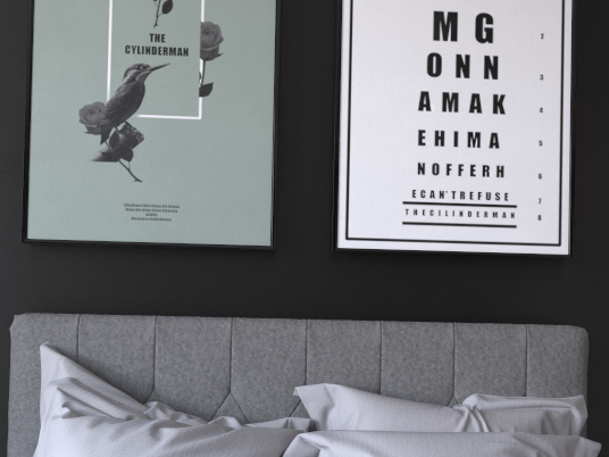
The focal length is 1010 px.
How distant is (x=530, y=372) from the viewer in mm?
3093

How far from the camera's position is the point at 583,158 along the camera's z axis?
11.0 feet

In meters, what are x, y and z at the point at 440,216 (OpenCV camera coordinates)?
(0.44, -0.04, 3.26)

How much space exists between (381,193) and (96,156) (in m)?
0.91

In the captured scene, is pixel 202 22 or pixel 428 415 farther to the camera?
pixel 202 22

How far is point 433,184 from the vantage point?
327 cm

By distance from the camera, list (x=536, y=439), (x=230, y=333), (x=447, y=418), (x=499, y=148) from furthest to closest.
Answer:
(x=499, y=148) > (x=230, y=333) > (x=447, y=418) > (x=536, y=439)

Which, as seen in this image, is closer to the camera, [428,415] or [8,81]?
[428,415]

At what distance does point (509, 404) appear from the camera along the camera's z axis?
3.02 m

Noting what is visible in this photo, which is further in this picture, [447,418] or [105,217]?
[105,217]

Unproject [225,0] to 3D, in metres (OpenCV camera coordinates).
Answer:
(-0.25, -0.72, 3.31)

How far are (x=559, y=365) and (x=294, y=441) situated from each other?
925 mm

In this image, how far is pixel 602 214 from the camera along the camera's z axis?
3.33 meters

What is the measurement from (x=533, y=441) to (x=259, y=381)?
0.85 meters

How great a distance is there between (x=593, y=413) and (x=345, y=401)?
90 centimetres

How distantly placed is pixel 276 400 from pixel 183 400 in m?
0.28

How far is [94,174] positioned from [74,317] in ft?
1.52

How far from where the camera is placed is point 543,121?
331 centimetres

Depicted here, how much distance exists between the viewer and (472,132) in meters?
3.29

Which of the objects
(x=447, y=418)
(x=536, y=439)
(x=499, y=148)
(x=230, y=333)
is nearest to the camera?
(x=536, y=439)

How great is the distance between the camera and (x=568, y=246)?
3263 mm

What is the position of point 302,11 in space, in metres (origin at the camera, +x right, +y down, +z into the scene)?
(0.00, -0.70, 3.37)

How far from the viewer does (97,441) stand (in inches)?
101
